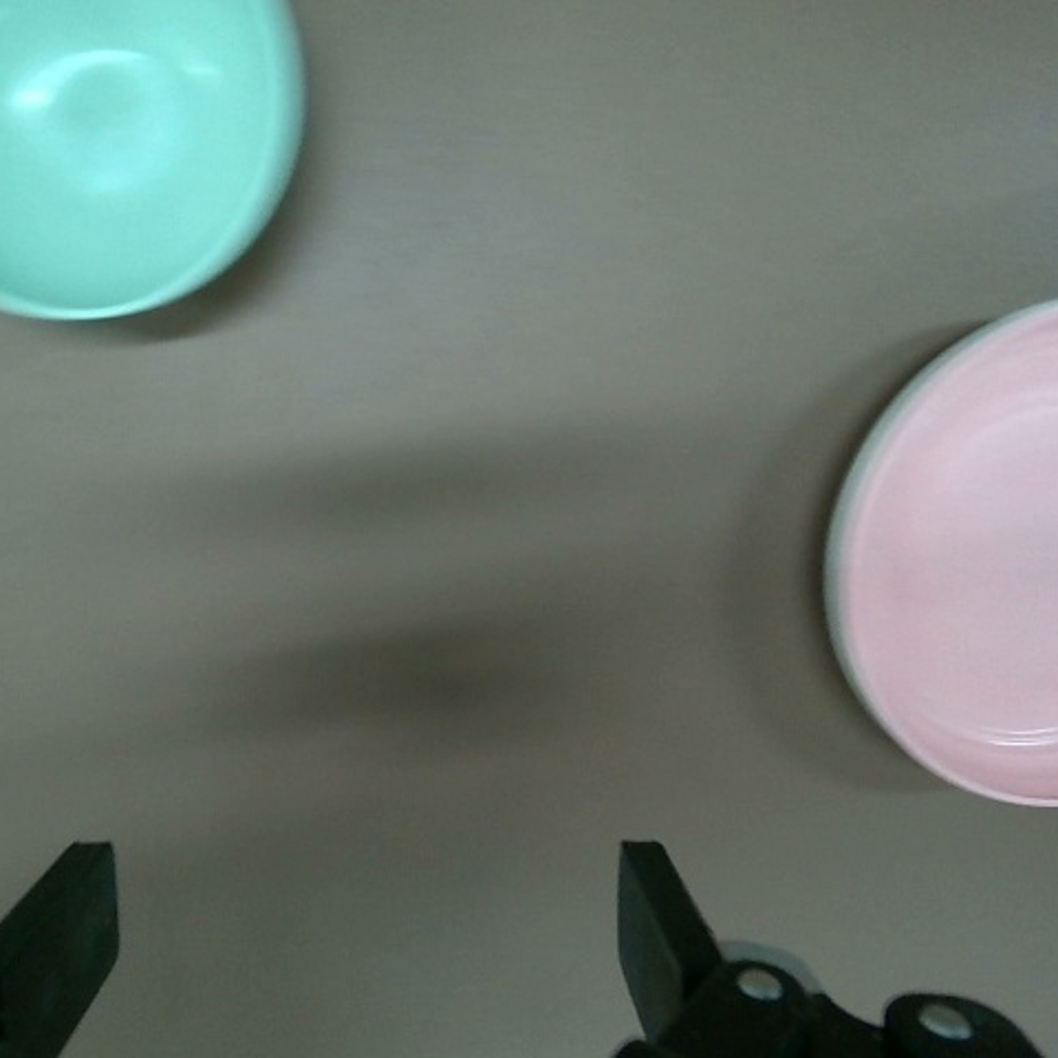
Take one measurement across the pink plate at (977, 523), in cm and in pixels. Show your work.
Actual size: about 18.2 cm
Edges: (974, 336), (974, 790)
Apparent size = 790 - 336 = 454 px
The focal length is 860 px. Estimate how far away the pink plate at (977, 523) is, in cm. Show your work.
Depth = focal length * actual size / apparent size = 860 * 18.2 / 454 = 34.5 cm
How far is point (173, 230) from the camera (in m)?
0.29
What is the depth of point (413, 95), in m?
0.31
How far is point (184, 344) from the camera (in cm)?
32.0
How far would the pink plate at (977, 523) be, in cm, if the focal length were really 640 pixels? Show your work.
Depth = focal length * actual size / apparent size = 640 * 18.2 / 454 = 25.7 cm
